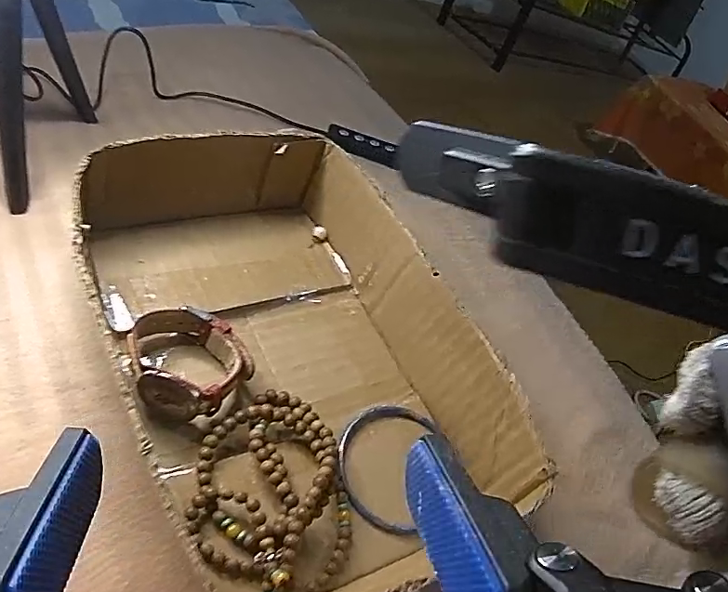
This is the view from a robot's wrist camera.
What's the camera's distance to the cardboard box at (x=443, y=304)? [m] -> Approximately 0.318 meters.
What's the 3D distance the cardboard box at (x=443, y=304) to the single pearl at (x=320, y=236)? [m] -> roughly 0.108 meters
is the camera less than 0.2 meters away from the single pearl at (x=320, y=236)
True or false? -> false
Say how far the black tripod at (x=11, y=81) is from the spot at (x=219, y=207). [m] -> About 0.161 meters apart.
